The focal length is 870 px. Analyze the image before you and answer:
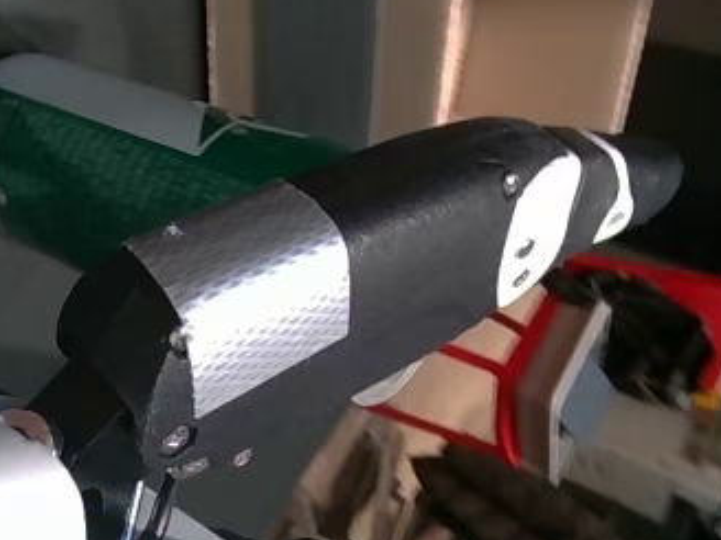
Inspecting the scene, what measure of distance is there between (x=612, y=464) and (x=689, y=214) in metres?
1.451

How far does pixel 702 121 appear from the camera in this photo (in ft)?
9.553

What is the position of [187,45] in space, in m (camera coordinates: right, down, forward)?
(-0.058, -0.075, 0.286)

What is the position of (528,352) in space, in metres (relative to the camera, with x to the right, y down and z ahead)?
(0.359, 0.178, 1.891)

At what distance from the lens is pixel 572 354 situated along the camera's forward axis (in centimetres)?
184.6

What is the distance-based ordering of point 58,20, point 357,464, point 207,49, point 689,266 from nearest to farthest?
point 58,20 → point 207,49 → point 357,464 → point 689,266

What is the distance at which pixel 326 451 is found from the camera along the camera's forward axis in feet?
7.512

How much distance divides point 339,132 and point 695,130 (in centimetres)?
292.8

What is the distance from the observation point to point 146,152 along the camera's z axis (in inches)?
7.28

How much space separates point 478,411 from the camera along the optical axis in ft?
9.846

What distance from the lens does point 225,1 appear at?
10.90 inches

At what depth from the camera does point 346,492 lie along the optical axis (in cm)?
250.7

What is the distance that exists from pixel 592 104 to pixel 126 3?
241mm

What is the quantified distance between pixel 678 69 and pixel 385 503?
163.8 cm

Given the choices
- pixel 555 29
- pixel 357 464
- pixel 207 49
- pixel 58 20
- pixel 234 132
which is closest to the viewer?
pixel 234 132

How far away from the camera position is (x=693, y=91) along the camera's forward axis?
2838 millimetres

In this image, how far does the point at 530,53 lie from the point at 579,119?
0.039 metres

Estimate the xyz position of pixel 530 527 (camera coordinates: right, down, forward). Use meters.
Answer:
(0.421, 0.644, 2.181)

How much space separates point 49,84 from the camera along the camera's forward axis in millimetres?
207

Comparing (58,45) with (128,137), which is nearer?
(128,137)

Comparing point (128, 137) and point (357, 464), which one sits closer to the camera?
point (128, 137)

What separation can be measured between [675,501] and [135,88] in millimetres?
4553

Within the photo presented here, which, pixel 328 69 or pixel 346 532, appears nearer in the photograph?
pixel 328 69
